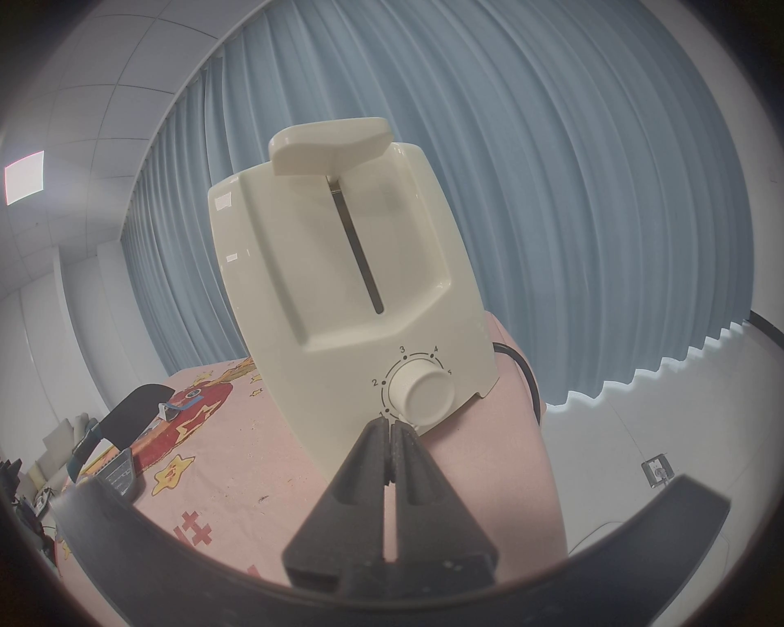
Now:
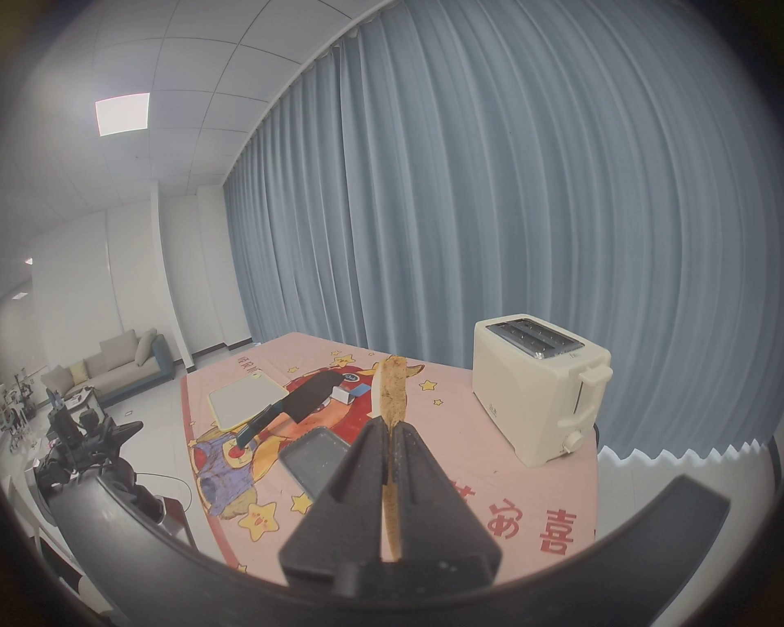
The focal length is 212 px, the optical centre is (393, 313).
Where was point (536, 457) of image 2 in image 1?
[323, 460]
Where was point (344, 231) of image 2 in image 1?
hidden
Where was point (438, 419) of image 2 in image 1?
[239, 414]
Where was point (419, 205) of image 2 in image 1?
hidden
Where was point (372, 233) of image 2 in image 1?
hidden
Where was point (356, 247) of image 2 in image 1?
hidden
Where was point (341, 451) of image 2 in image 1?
[130, 472]
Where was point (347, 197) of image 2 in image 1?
hidden
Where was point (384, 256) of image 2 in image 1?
hidden
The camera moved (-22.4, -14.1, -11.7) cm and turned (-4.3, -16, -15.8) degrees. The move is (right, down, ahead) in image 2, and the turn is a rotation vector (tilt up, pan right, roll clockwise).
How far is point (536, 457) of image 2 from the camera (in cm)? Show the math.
Same point in image 1: (323, 460)
Lens distortion: too large to triangulate
Estimated depth: about 22.2 cm
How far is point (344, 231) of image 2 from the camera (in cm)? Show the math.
Same point in image 1: hidden, so can't triangulate
Estimated depth: about 123.8 cm
